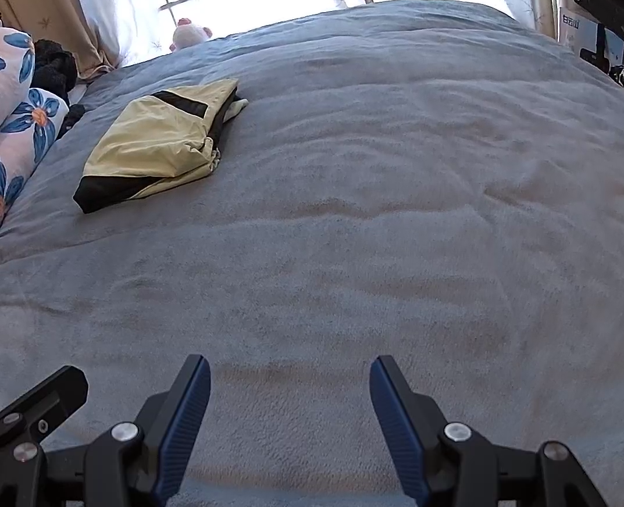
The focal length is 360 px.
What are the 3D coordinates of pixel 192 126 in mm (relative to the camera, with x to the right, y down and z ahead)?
(-201, -220, 559)

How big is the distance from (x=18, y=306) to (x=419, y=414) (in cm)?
56.3

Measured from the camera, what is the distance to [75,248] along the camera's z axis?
464 millimetres

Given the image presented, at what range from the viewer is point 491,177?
0.392 metres

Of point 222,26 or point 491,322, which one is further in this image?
point 222,26

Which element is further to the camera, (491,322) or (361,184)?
(361,184)

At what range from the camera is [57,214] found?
55.8 cm

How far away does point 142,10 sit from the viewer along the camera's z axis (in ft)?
3.671

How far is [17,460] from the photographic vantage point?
0.055 metres

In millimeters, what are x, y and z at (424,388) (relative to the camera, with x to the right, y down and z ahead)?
(84, 98, 240)

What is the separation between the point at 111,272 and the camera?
40.5cm

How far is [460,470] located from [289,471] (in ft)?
0.603

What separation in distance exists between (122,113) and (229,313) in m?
0.600

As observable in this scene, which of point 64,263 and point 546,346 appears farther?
point 64,263

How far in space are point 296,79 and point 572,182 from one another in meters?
0.545

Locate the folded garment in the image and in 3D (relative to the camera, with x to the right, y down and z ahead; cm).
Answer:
(161, 143), at (-24.8, -18.6, 53.5)

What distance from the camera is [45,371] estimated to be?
30.9cm

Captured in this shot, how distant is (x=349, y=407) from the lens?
242mm
